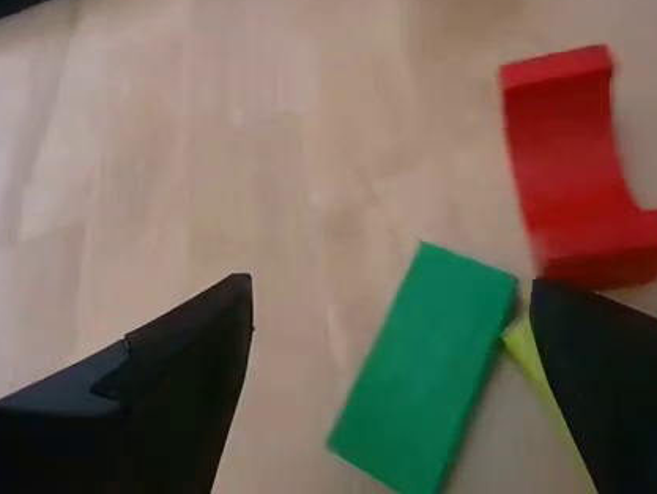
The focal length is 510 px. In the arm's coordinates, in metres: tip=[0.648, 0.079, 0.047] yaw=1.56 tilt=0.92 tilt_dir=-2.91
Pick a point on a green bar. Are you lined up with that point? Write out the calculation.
Green bar: at (426, 363)
Spot straight below the gripper: (423, 342)
Error right in the image ≈ 0.001 m
Error up in the image ≈ -0.006 m
Image right, in the arm's axes = (cos(yaw), sin(yaw)) = (cos(1.56), sin(1.56)) = (0.011, 1.000)
Image up, in the arm's axes = (-sin(yaw), cos(yaw)) = (-1.000, 0.011)
Move = error right * image right + error up * image up = 0.001 * (0.011, 1.000) + (-0.006) * (-1.000, 0.011) = (0.006, 0.001) m
Target = tip + move = (0.648, 0.079) + (0.006, 0.001) = (0.654, 0.080) m
Length of the move = sqrt(0.006^2 + 0.001^2) = 0.006 m
Lined up (within 0.02 m)? 0.006 < 0.02, so yes
